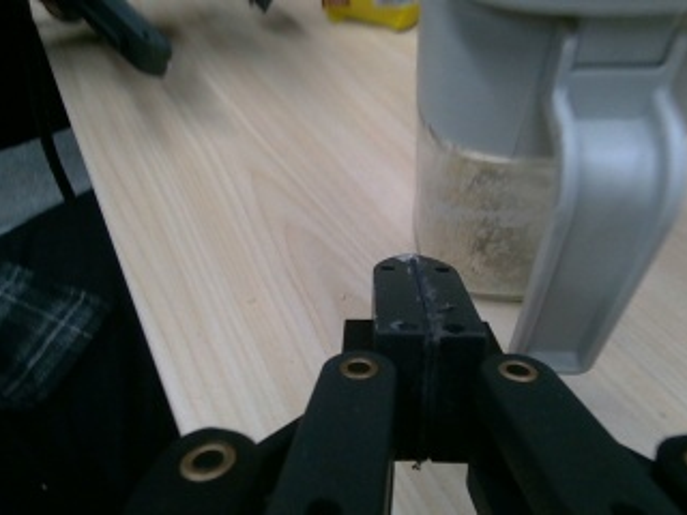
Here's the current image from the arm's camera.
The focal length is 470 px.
**Given the point at x=389, y=406 and the point at x=372, y=119, return the one farther from the camera.**
point at x=372, y=119

**In terms of depth, which comes first from the camera: the point at x=138, y=56 or the point at x=303, y=391?**
point at x=303, y=391

**Does the camera see the point at x=589, y=277 from a shorter distance than the point at x=299, y=192?**
Yes

**What distance is the point at x=226, y=162 from the camera at (cm)? Digits only.**
23.2

